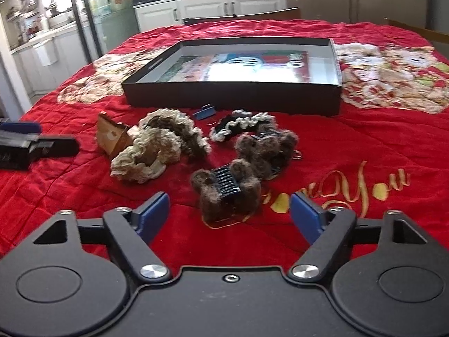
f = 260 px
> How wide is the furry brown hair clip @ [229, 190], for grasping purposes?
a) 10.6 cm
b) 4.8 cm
b
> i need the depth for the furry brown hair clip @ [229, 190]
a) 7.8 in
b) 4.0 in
a
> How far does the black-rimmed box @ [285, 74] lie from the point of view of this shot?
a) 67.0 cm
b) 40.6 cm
b
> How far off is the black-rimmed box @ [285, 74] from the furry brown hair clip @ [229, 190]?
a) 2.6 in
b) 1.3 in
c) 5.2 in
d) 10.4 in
d
